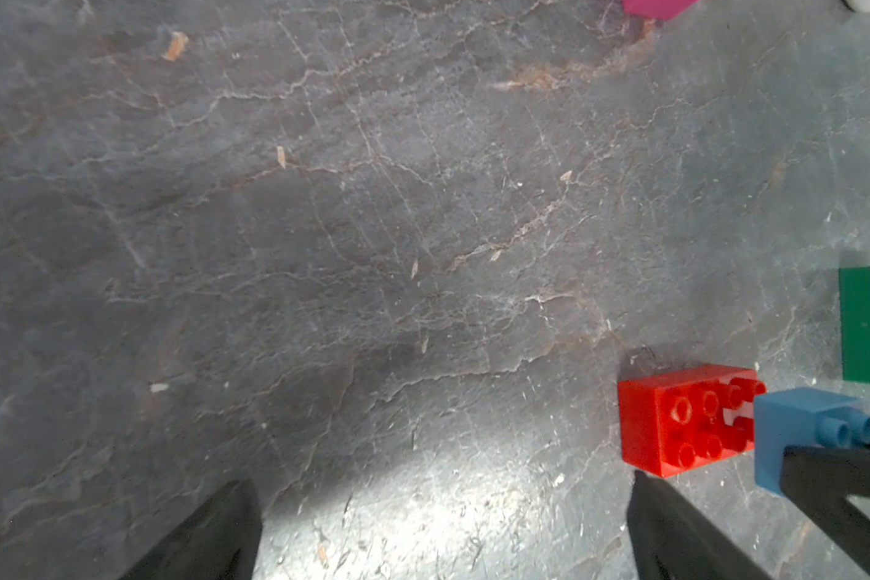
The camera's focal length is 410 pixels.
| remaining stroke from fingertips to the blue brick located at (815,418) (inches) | 1.8 |
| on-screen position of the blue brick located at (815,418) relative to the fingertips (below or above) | above |
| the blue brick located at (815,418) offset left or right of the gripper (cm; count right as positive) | 13.3 |
